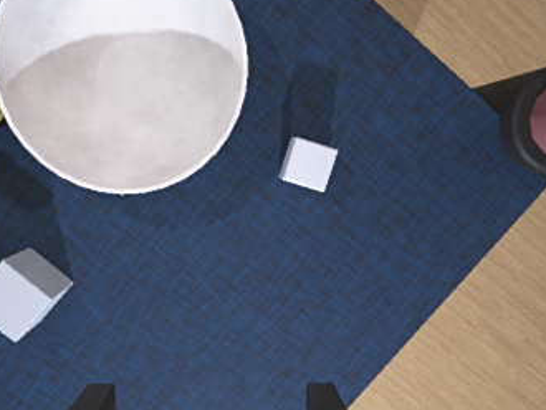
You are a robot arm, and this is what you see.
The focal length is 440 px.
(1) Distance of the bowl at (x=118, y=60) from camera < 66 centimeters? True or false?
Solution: True
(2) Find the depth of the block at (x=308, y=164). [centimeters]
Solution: 34.8 centimeters
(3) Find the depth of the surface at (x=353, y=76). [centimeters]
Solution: 37.8 centimeters
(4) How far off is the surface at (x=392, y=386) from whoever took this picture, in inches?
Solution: 44.1 inches
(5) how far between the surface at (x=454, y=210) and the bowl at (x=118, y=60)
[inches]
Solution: 12.3 inches
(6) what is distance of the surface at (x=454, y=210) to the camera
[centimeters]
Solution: 39.9 centimeters
